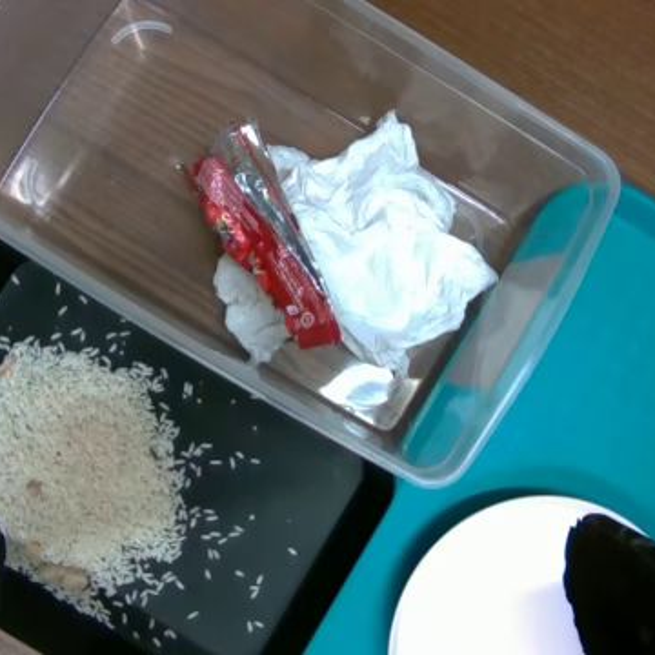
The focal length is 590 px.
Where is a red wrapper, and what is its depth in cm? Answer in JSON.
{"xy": [246, 211], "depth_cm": 32.5}
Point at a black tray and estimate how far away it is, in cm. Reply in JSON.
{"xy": [315, 493], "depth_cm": 36.2}
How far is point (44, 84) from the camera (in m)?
0.35
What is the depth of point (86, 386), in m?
0.36
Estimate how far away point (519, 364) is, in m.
0.28
